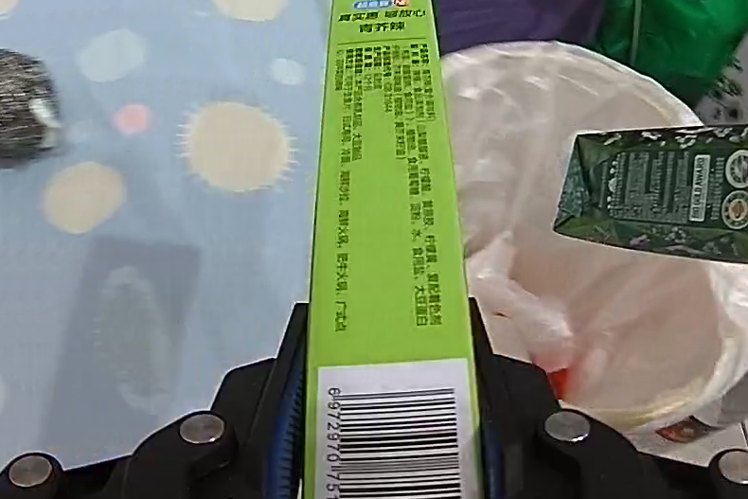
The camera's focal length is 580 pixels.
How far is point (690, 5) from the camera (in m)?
0.69
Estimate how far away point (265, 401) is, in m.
0.09
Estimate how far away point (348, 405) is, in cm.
8.5
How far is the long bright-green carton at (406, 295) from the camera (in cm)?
10.0
